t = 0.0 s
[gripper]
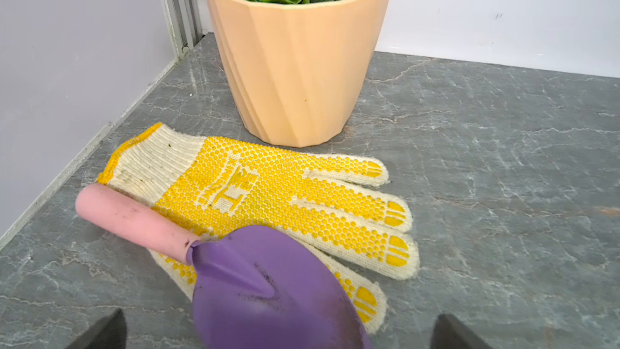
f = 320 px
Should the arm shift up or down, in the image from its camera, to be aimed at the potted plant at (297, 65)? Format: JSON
{"result": "up"}
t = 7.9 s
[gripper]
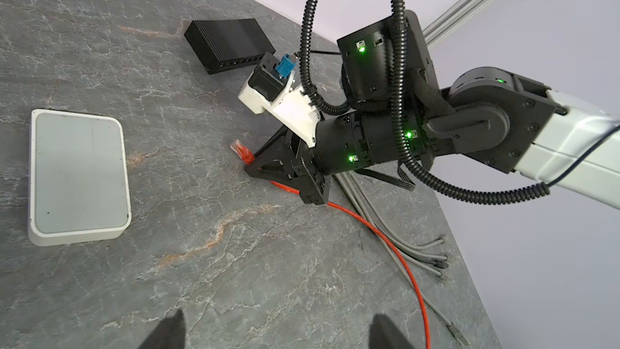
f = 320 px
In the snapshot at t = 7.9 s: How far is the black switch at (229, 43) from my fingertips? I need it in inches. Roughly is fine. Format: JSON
{"result_in": 17}
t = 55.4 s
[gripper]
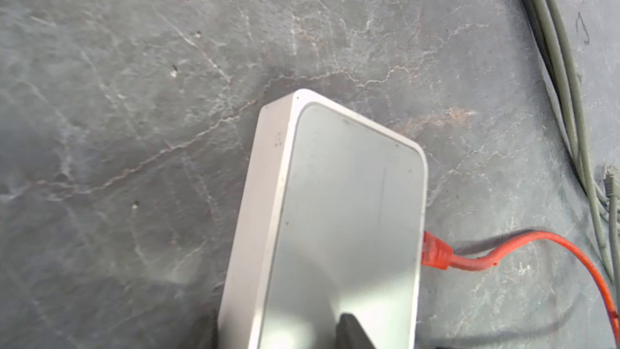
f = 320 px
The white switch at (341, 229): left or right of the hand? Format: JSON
{"result": "right"}
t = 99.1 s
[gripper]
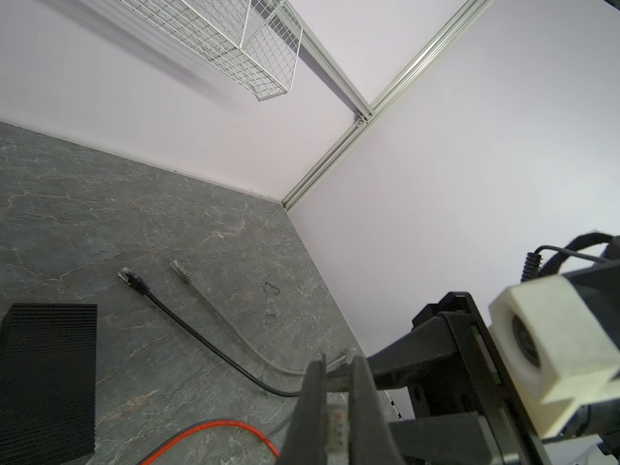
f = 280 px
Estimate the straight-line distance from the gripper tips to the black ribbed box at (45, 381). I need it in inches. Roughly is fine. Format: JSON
{"result_in": 12}
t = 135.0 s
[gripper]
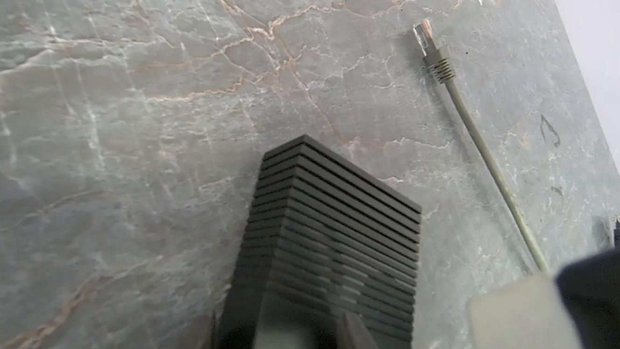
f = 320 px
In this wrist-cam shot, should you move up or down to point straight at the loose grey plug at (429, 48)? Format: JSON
{"result": "up"}
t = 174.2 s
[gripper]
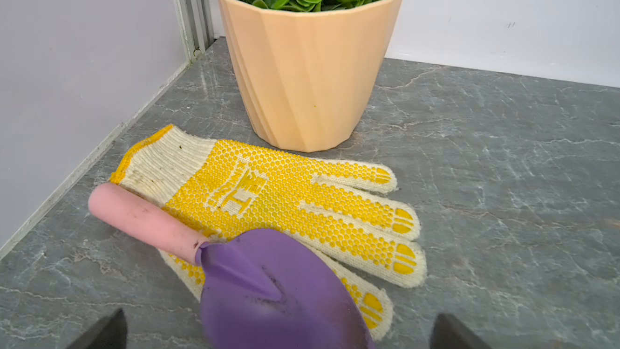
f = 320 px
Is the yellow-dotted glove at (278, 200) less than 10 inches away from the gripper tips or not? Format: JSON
{"result": true}
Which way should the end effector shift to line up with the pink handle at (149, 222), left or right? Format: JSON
{"result": "left"}
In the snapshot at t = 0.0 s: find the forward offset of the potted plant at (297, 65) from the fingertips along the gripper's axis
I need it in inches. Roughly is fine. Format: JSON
{"result_in": 6}
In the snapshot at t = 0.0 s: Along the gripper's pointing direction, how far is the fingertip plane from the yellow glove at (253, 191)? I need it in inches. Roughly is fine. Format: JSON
{"result_in": 6}
